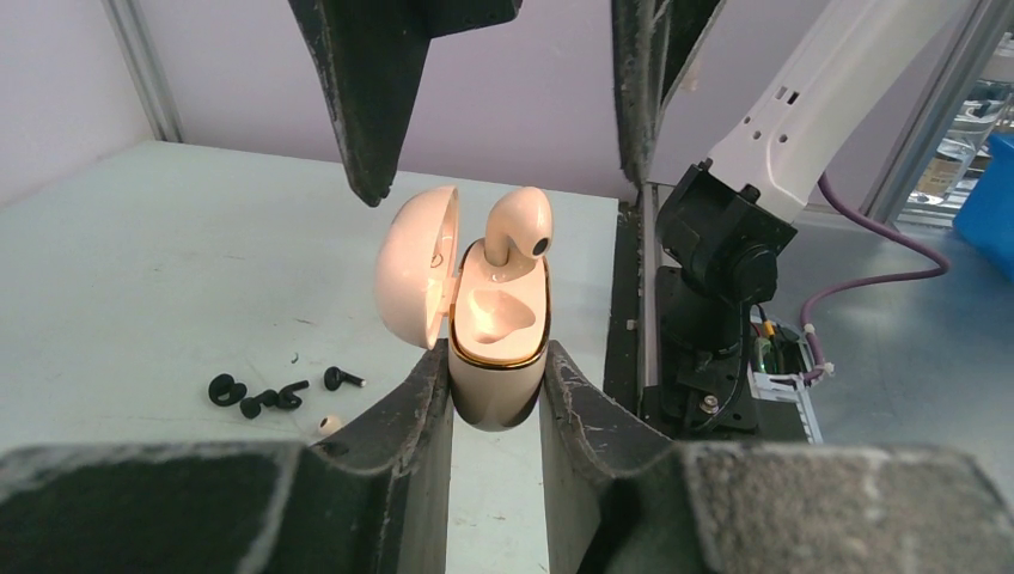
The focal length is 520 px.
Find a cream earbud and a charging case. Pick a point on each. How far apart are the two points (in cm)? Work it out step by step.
Cream earbud: at (519, 224), depth ≈ 12.5 cm
Charging case: at (490, 298), depth ≈ 12.1 cm
Gap in the image plane ≈ 1.9 cm
Depth gap = 12.5 − 12.1 = 0.4 cm
Total distance = √(gap in the image plane² + depth gap²) = √(1.9² + 0.4²) = 1.9 cm
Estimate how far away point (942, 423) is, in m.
0.392
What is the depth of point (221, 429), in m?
0.364
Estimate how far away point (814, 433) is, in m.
0.379
